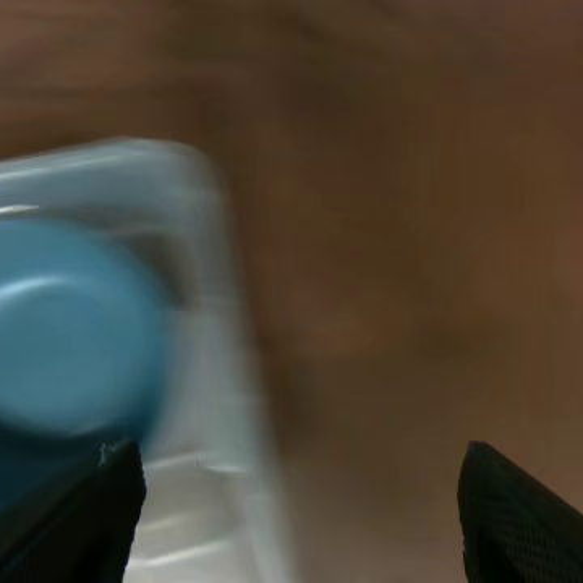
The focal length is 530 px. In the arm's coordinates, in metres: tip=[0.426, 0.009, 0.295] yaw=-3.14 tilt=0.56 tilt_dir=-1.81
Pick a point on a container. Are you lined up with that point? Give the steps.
Container: at (127, 187)
Spot straight below the gripper: (234, 382)
Error right in the image ≈ -0.083 m
Error up in the image ≈ 0.144 m
Image right, in the arm's axes = (cos(yaw), sin(yaw)) = (cos(-3.14), sin(-3.14)) = (-1.000, -0.002)
Image up, in the arm's axes = (-sin(yaw), cos(yaw)) = (0.002, -1.000)
Move = error right × image right + error up × image up = -0.083 × (-1.000, -0.002) + 0.144 × (0.002, -1.000) = (0.083, -0.144) m
New position = tip + move = (0.426, 0.009) + (0.083, -0.144) = (0.509, -0.135) m
Length of the move = √(0.083² + (-0.144)²) = 0.166 m
Lined up (within 0.02 m)? 0.166 ≥ 0.02, so no
